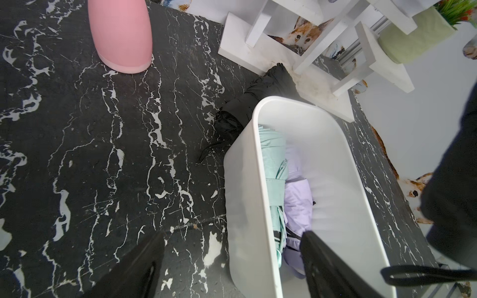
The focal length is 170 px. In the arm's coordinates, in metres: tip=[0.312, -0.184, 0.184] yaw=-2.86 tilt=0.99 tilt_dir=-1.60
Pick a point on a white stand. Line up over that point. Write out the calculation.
White stand: at (258, 54)
Going straight down, the gripper lands at: (183, 235)
Gap right in the picture ≈ 0.138 m
Gap up in the picture ≈ 0.393 m
Picture right, in the arm's axes = (cos(yaw), sin(yaw)) = (cos(-2.86), sin(-2.86)) = (-0.961, -0.278)
Picture up, in the arm's axes = (-sin(yaw), cos(yaw)) = (0.278, -0.961)
Move = gap right × picture right + gap up × picture up = 0.138 × (-0.961, -0.278) + 0.393 × (0.278, -0.961) = (-0.023, -0.416) m
Goal = tip + move = (0.312, -0.184) + (-0.023, -0.416) = (0.289, -0.600) m
Distance to move = √((-0.023)² + (-0.416)²) = 0.417 m
Lined up to begin with (within 0.02 m)? 0.417 ≥ 0.02, so no
